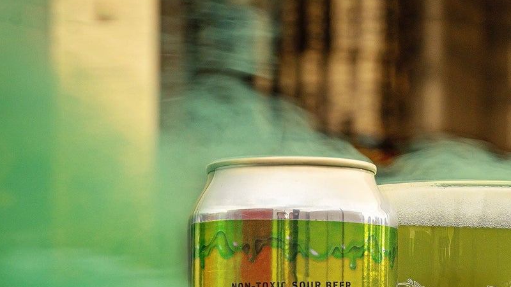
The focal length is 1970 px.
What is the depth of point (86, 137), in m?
0.812
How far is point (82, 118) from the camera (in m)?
0.818
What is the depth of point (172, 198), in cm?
78.5
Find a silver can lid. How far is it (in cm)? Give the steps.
Pixel: (291, 162)
Endpoints: (208, 164), (374, 166)
Span in the image = √((374 - 208)² + (166 - 164)²) = 166 px
True span ≈ 5.6 cm
Depth = focal length × true span / span in the image = 1970 × 5.6 / 166 = 66.5 cm
